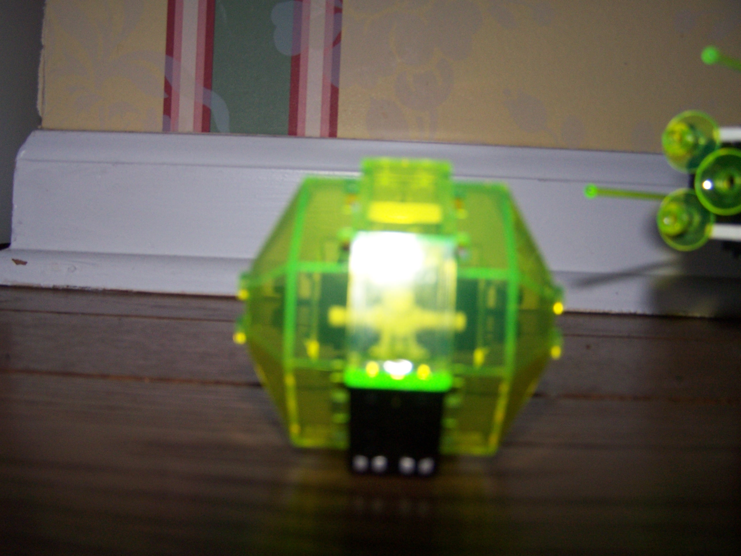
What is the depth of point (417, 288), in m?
0.126
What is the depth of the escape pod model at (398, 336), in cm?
15.2
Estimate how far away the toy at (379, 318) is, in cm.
15.2
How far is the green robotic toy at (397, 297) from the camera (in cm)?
15.2
